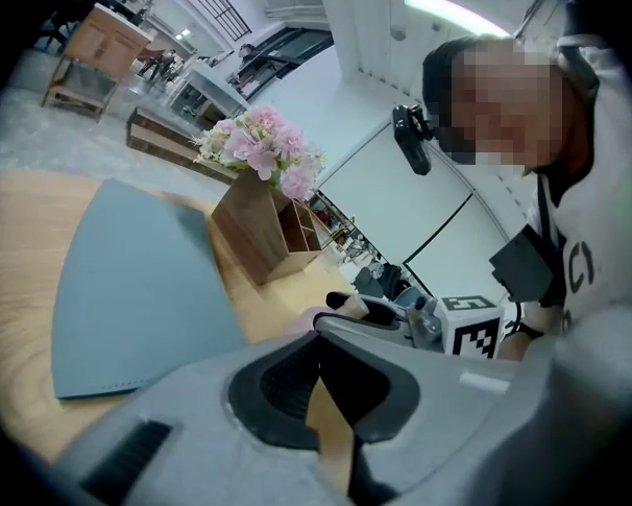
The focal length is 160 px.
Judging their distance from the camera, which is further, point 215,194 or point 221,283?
point 215,194

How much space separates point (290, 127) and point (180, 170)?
1.62m

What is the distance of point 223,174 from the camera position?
1.61 meters

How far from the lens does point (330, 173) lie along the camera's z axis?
228.5 centimetres

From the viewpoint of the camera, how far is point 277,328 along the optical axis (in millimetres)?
198

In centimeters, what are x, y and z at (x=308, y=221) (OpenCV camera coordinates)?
(-2.0, -8.0, 39.5)

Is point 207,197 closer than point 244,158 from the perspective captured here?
No

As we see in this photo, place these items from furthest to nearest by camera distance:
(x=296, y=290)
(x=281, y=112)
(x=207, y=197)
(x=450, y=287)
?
(x=281, y=112)
(x=450, y=287)
(x=207, y=197)
(x=296, y=290)

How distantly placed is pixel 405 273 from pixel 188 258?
8.327ft

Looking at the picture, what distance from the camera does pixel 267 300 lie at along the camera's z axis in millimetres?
222

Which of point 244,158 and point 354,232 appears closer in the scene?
point 244,158

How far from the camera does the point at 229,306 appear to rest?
15.4 centimetres

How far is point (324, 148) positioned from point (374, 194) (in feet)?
3.47

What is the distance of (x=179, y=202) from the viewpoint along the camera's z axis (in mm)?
197

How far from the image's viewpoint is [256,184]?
0.22m

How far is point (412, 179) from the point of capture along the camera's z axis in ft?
6.71

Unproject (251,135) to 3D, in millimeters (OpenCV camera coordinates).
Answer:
(-82, -149, 163)

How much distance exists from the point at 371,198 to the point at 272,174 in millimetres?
2341

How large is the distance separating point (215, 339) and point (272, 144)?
0.22 meters

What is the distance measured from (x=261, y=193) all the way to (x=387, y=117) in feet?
9.69

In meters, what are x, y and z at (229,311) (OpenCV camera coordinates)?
(-0.091, 0.062, 0.150)

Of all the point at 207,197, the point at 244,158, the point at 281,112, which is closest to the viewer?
the point at 244,158

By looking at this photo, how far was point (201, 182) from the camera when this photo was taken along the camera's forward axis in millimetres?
1258
